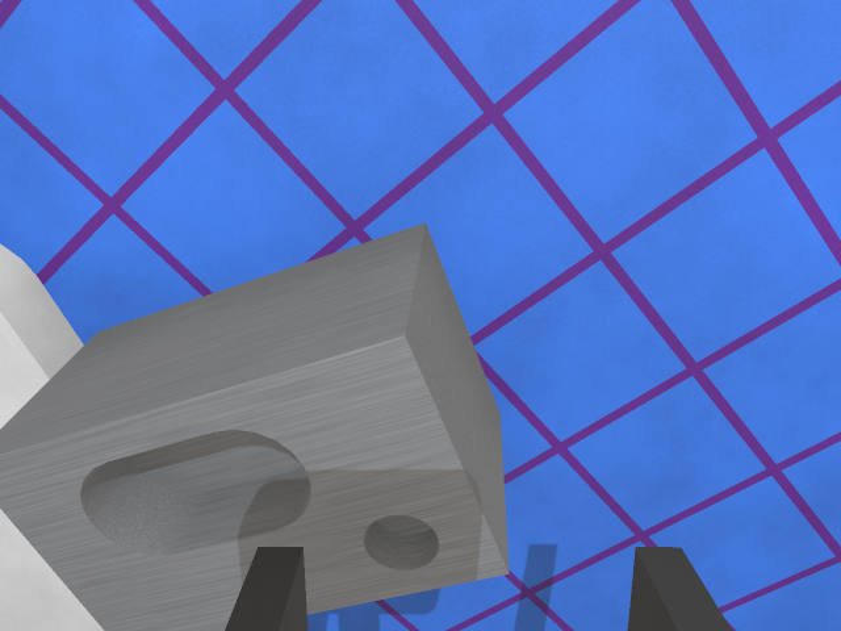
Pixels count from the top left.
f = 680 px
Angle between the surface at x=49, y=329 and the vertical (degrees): 0
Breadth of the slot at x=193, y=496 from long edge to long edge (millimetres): 35
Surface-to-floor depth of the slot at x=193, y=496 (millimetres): 25
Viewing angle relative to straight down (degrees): 28
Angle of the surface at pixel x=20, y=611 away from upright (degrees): 90
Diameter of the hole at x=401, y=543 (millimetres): 20
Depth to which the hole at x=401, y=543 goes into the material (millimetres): 13
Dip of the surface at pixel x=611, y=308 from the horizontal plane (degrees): 0
